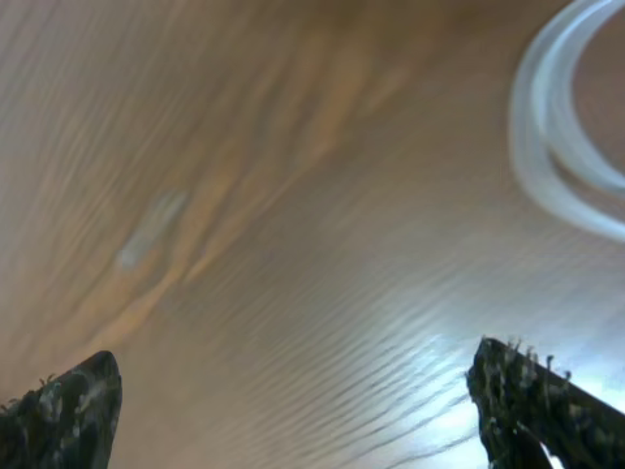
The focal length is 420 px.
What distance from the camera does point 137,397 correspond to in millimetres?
322

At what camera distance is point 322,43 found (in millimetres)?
213

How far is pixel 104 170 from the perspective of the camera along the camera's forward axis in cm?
28.3

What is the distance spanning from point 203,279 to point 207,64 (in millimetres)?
132

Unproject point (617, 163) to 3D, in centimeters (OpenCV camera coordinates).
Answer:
(12.6, -2.9, 18.1)

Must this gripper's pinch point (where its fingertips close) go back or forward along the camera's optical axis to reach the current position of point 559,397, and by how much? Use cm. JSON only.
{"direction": "back", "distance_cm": 2.1}

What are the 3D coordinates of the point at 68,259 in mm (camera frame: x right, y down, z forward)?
(-191, 20, 317)

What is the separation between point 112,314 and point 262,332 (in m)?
0.129

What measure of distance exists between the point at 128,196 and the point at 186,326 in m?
0.098

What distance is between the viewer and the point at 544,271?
0.200 metres

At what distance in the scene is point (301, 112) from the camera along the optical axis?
22.5 centimetres

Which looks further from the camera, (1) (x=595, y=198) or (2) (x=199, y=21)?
(2) (x=199, y=21)

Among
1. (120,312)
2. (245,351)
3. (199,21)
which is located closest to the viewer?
(199,21)

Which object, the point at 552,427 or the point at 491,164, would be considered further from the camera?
the point at 491,164

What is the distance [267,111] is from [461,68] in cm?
10.0

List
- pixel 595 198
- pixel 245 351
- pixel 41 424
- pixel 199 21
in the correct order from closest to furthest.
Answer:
1. pixel 41 424
2. pixel 595 198
3. pixel 199 21
4. pixel 245 351

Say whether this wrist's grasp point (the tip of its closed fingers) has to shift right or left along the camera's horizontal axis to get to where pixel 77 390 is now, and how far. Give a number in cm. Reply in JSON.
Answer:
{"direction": "left", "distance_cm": 3.8}

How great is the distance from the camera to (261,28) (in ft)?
0.731

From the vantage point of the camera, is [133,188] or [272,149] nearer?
[272,149]

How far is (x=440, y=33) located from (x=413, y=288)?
0.123 metres

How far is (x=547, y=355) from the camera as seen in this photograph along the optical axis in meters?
0.207

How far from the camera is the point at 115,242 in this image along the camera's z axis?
11.59 inches

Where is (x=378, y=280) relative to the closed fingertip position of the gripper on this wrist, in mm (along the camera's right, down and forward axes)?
(41, -10, 135)

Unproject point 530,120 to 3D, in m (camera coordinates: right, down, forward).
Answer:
(0.094, -0.050, 0.189)

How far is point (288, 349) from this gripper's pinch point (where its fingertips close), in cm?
17.0

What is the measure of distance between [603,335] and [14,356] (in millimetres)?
447

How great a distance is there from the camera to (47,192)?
30.9 cm
